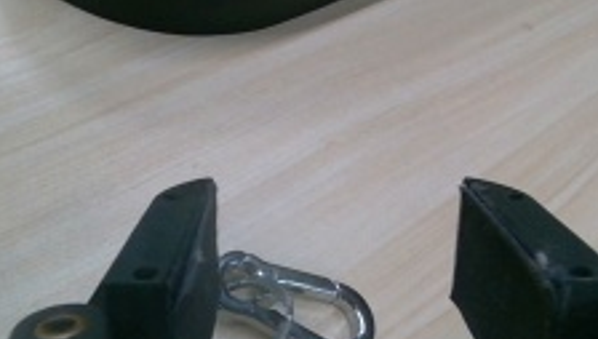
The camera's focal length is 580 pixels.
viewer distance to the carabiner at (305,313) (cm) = 16.2
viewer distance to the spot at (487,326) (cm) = 9.2
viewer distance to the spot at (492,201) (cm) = 9.5
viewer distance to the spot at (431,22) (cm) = 24.8
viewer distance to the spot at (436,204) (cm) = 19.6
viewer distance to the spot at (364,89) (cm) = 21.6
